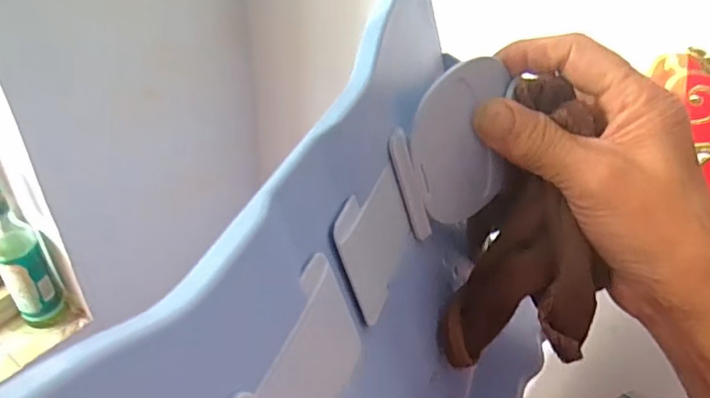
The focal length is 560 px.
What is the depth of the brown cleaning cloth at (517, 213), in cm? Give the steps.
Opposite edges: (553, 74), (474, 365)
True size ≈ 13.3 cm
Size in pixels = √((553 - 474)² + (365 - 74)²) = 302 px
Depth = focal length · true size / size in pixels = 560 · 13.3 / 302 = 24.7 cm
